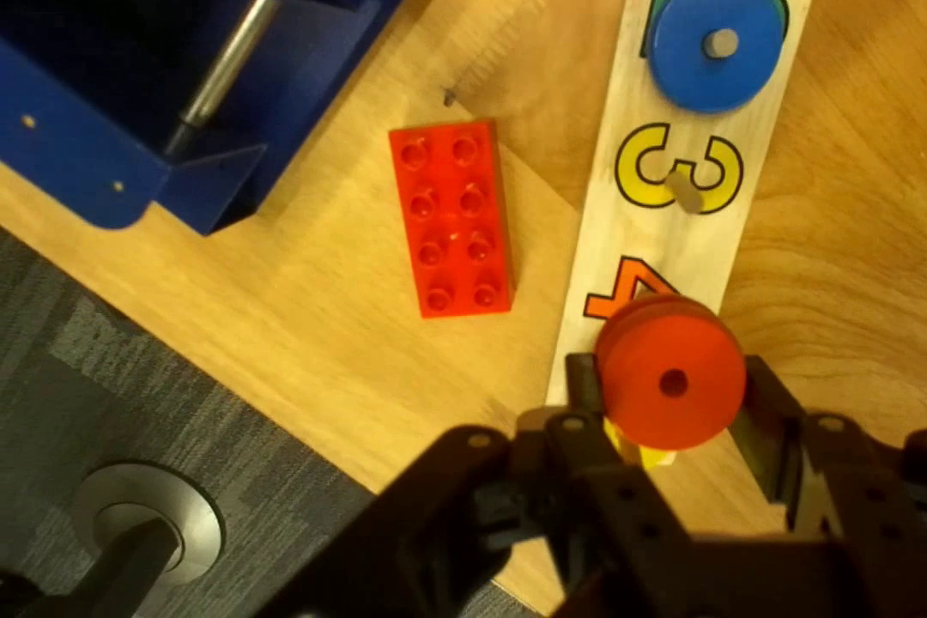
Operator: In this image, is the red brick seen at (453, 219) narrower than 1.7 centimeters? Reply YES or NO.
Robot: NO.
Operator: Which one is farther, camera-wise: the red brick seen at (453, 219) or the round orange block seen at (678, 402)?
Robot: The farther one is the red brick.
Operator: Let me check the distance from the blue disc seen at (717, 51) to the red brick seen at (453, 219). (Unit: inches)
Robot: It comes to 3.6 inches.
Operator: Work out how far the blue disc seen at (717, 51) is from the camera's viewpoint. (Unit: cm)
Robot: About 16.9 centimeters from the camera.
